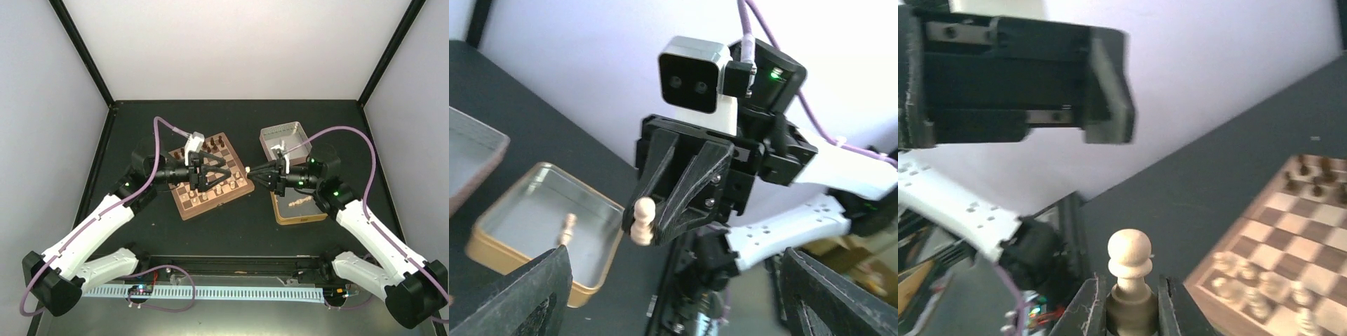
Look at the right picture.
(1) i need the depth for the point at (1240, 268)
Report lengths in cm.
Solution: 39.6 centimetres.
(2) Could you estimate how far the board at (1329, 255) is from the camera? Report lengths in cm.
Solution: 35.4 centimetres.
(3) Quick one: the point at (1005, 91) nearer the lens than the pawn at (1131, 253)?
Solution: No.
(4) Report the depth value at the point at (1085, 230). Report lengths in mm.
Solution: 668 millimetres.
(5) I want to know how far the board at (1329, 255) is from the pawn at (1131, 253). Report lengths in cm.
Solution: 35.9 centimetres.
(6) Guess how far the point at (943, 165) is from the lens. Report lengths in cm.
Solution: 72.9 centimetres.
